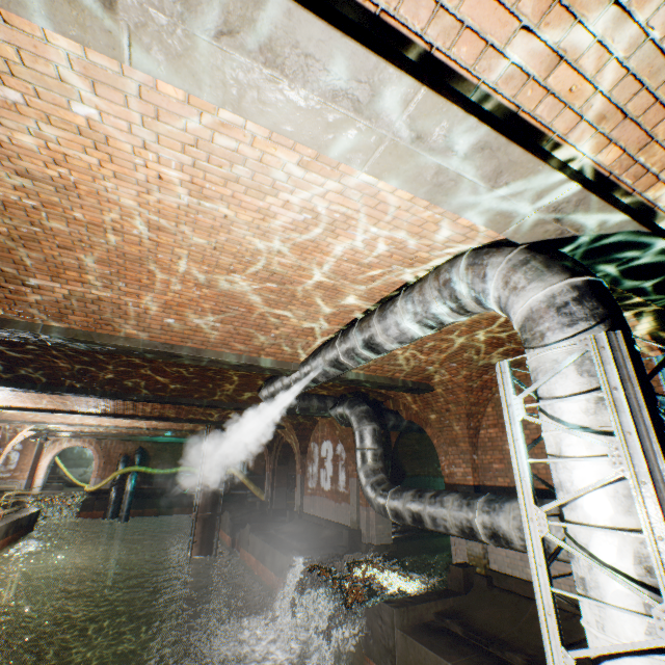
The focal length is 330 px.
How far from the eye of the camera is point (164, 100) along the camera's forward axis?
6.07 feet

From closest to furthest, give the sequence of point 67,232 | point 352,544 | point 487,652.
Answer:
point 67,232, point 487,652, point 352,544

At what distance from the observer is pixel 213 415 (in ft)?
46.3

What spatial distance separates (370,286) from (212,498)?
15597mm

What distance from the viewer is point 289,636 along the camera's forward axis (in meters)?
9.42

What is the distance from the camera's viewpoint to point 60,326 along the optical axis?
478 cm

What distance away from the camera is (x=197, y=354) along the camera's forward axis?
5.53 m

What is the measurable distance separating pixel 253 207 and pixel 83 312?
11.0ft

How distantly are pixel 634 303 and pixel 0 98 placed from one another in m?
6.08

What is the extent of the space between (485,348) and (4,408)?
1548 cm

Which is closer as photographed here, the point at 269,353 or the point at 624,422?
the point at 624,422

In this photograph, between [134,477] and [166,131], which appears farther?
[134,477]

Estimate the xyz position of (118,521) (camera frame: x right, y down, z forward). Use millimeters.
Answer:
(-15051, 13293, 23438)

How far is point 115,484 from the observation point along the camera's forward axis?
2583cm

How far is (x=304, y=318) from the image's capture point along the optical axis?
5113 millimetres

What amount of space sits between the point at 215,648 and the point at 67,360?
14.4 m

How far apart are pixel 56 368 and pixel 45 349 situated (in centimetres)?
119

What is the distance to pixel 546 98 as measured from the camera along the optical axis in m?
1.79

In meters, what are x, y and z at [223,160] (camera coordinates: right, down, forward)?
(-0.75, -1.19, 2.30)

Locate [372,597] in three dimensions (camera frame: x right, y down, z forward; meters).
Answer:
(0.89, 5.89, 7.38)

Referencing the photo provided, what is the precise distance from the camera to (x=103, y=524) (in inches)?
954

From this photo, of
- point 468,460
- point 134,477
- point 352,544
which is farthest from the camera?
point 134,477

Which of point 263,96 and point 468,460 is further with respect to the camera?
point 468,460
